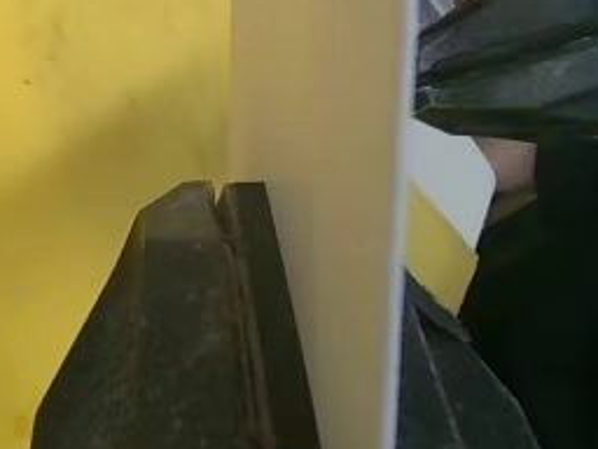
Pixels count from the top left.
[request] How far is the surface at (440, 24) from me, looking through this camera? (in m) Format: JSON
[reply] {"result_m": 0.15}
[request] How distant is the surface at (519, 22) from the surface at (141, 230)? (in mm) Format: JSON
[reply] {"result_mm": 89}
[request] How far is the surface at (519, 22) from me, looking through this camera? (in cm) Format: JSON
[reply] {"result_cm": 15}
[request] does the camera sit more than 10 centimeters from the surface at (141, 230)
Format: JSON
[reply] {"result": false}
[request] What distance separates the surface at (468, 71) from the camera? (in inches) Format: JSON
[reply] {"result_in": 6}
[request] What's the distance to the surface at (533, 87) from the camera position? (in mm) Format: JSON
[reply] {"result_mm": 154}
